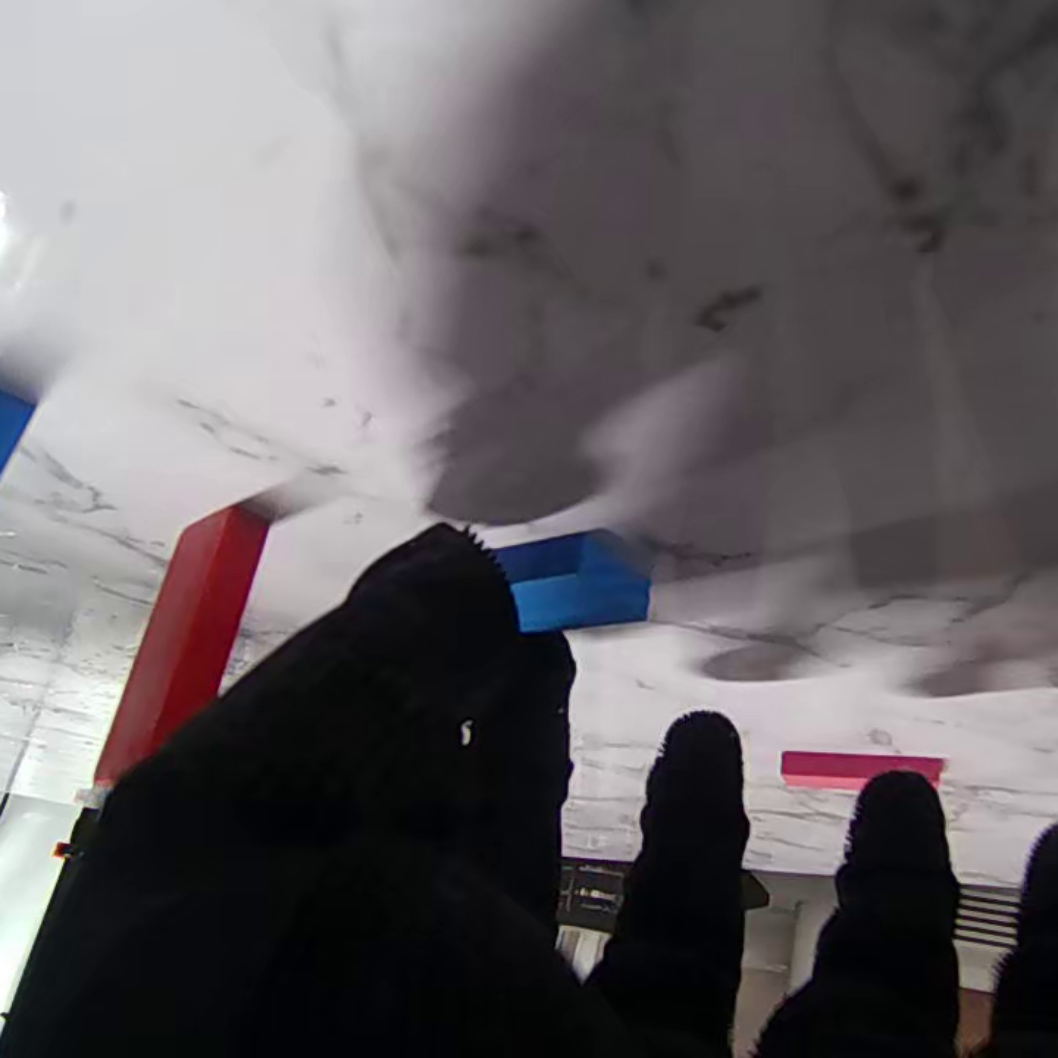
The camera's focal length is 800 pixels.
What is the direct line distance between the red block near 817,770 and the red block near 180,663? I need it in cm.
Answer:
17.1 centimeters.
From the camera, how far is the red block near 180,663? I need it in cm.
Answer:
11.6 centimeters.
